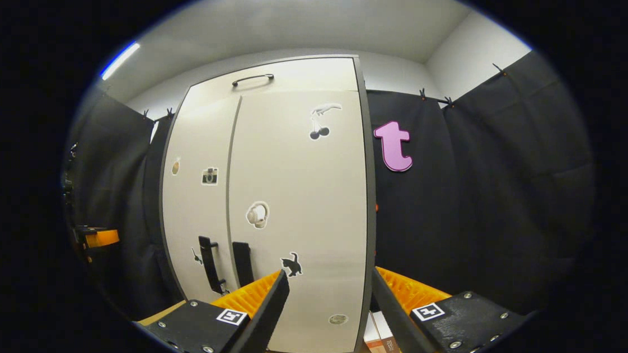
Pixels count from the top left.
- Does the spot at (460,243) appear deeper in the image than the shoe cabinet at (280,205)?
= yes
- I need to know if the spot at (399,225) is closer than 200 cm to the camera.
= yes
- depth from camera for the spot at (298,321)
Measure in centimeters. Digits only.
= 26.1
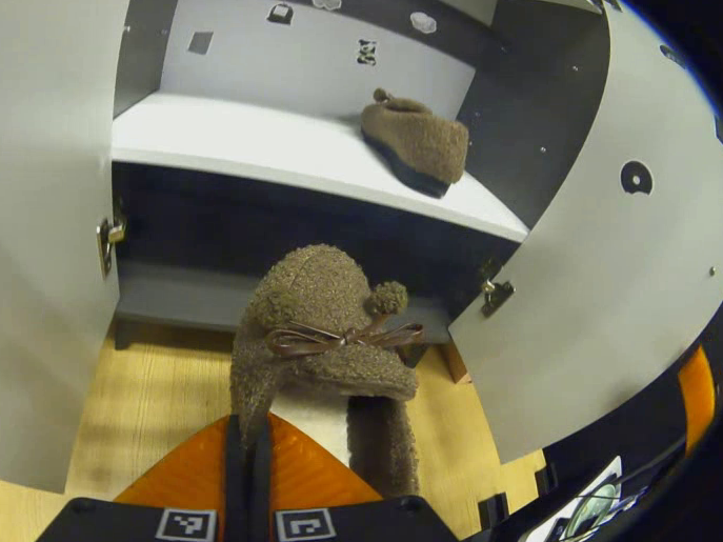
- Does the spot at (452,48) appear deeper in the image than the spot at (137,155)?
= yes
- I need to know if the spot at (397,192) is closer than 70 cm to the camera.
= yes
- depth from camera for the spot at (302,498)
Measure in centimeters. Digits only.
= 6.8
